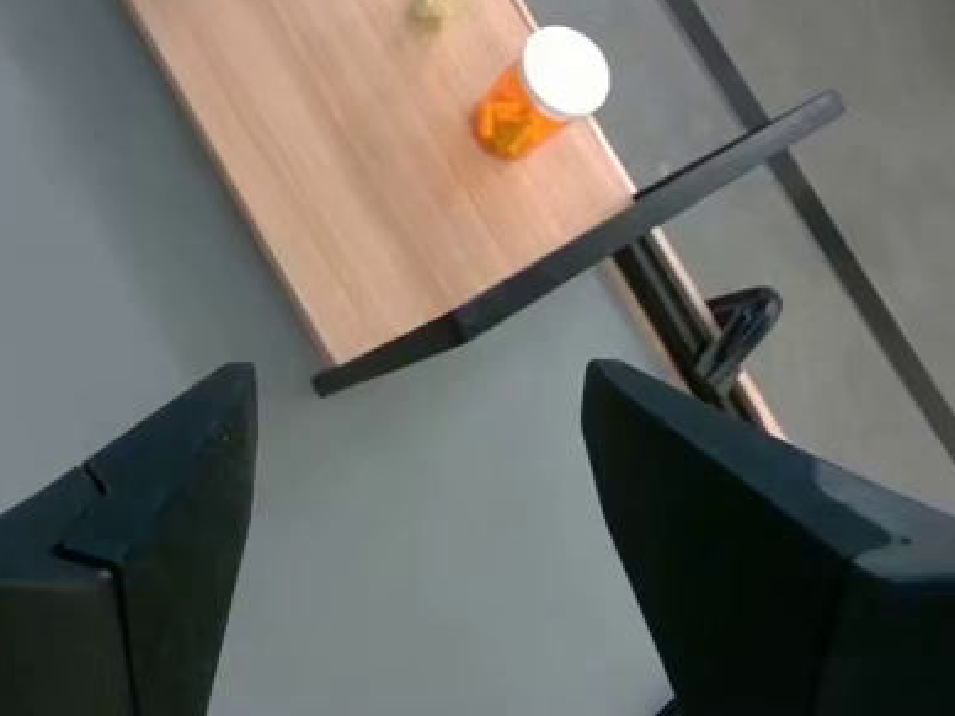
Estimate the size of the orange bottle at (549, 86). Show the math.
Actual size ≈ 7.3 cm
Endpoints: (487, 150), (591, 45)
Apparent size = √((591 − 487)² + (150 − 45)²) = 148 px
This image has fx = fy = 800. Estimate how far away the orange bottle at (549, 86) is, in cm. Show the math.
Depth = focal length × actual size ÷ apparent size = 800 × 7.3 ÷ 148 = 39.5 cm
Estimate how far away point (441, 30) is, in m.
0.43
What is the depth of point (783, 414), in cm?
146.9
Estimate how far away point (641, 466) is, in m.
0.09
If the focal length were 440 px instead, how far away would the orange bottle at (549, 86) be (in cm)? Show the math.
Depth = focal length × actual size ÷ apparent size = 440 × 7.3 ÷ 148 = 21.7 cm
